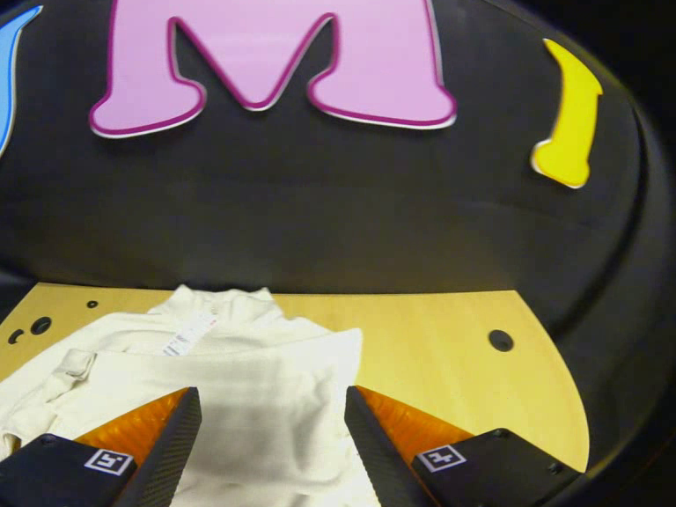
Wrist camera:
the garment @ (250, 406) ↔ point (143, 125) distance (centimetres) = 37
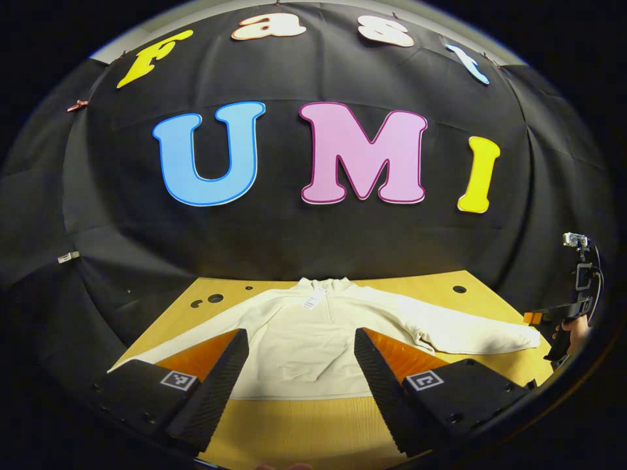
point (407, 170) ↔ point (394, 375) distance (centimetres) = 56
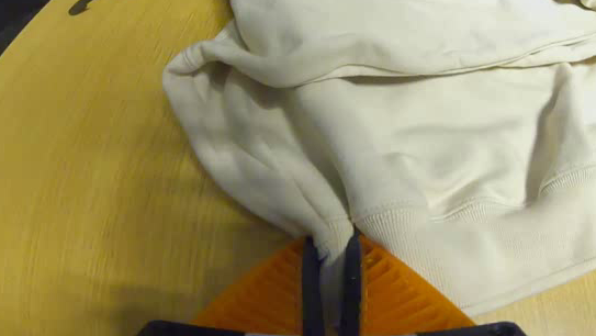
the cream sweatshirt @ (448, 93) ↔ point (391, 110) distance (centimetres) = 4
